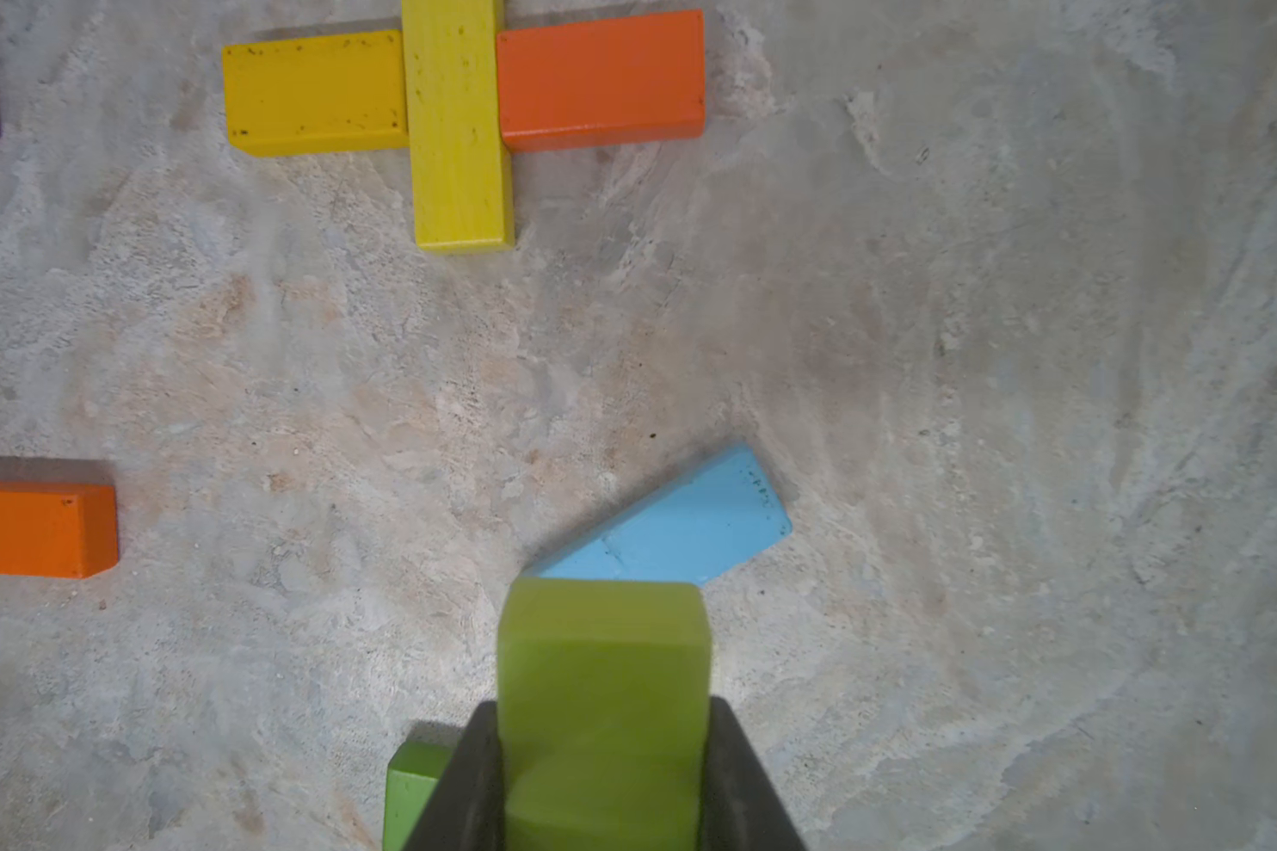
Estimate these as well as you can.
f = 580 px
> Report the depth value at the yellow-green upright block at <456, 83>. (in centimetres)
17.7 cm
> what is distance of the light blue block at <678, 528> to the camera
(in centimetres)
17.9 cm
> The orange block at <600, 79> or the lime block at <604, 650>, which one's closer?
The lime block
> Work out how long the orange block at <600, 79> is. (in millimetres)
62 mm
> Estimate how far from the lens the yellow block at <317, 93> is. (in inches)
7.2 in
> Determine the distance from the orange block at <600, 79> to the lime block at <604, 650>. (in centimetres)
15.2 cm
